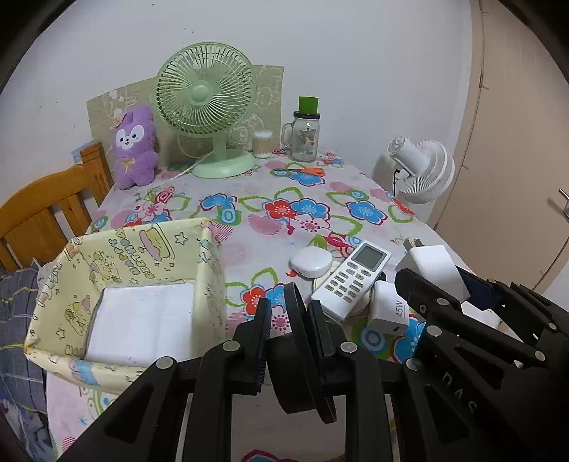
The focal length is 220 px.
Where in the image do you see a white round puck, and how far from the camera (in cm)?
(309, 261), 26.7 cm

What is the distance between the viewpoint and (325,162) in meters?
0.588

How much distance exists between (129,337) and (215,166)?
1.410 ft

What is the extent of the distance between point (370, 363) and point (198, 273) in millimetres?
131

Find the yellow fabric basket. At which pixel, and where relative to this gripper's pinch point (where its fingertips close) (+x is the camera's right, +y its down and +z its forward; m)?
[210, 256], offset (-0.064, -0.028, 0.046)

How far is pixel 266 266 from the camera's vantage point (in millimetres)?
290

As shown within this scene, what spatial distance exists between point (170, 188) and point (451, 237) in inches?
57.26

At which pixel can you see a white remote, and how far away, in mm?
[352, 277], 240 mm

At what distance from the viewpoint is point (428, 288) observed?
0.103 metres

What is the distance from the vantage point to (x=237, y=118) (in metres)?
0.391

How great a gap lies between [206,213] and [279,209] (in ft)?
0.436

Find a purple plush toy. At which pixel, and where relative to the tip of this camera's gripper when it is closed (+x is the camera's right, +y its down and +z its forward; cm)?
(135, 146), offset (-37.8, -29.1, 27.6)

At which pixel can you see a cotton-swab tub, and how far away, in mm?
(262, 144), 568 mm

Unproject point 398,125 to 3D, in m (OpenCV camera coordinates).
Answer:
(0.480, -0.529, 0.746)

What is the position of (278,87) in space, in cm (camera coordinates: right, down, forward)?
(-2.3, -48.4, 52.8)

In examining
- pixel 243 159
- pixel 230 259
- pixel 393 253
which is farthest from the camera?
pixel 243 159

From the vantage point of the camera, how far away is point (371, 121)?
700mm

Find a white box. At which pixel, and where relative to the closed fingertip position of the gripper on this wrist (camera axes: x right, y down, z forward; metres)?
(142, 320), offset (-0.168, 0.050, 0.076)

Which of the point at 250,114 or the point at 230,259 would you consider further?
the point at 250,114

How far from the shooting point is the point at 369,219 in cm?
38.7

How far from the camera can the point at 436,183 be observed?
24.56 inches

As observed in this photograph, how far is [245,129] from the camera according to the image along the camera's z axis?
588mm

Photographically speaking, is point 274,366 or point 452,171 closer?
point 274,366
